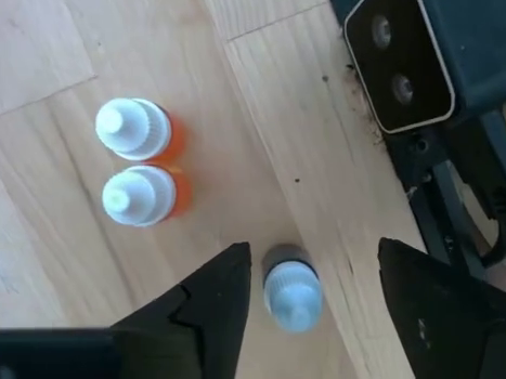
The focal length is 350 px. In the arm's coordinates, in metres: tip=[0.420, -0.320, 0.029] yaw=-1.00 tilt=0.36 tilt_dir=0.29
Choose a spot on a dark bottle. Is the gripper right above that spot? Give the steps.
Dark bottle: at (290, 292)
Where the gripper would land: (299, 237)
Error right in the image ≈ -0.008 m
Error up in the image ≈ -0.009 m
Image right, in the arm's axes = (cos(yaw), sin(yaw)) = (cos(-1.00), sin(-1.00)) = (0.540, -0.841)
Image up, in the arm's axes = (-sin(yaw), cos(yaw)) = (0.841, 0.540)
Move = error right × image right + error up × image up = -0.008 × (0.540, -0.841) + (-0.009) × (0.841, 0.540) = (-0.012, 0.002) m
New position = tip + move = (0.420, -0.320) + (-0.012, 0.002) = (0.408, -0.318) m
Length of the move = √((-0.012)² + 0.002²) = 0.012 m
Lined up (within 0.02 m)? 0.012 < 0.02, so yes
